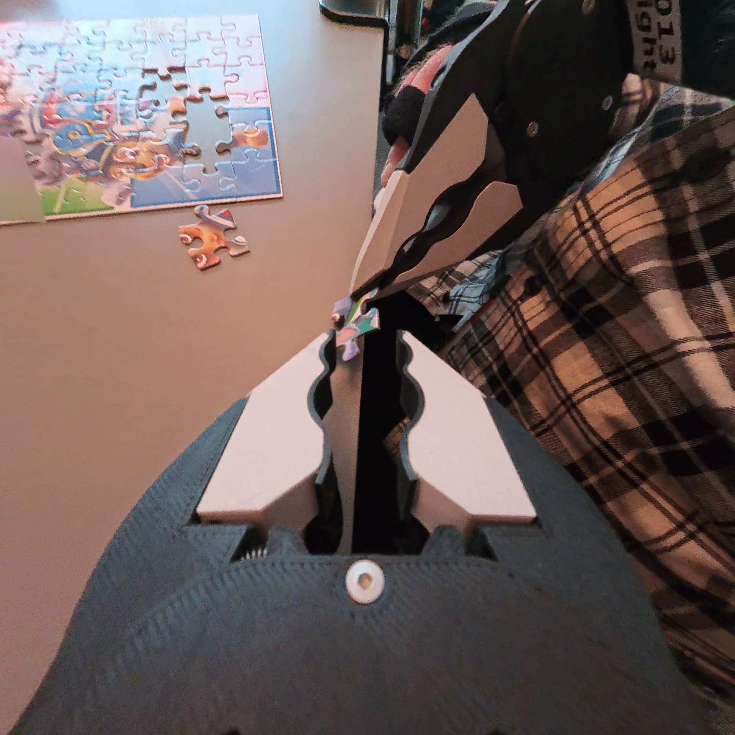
shallower of the point at (663,111) and the puzzle at (139,119)	the point at (663,111)
measured depth of the point at (187,347)	175mm
farther object (the point at (474,275) | the point at (91,285))	the point at (474,275)
